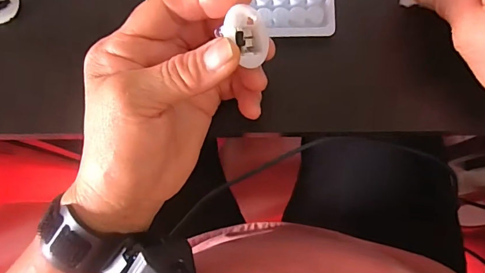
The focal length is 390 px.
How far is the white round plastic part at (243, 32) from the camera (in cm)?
21.8
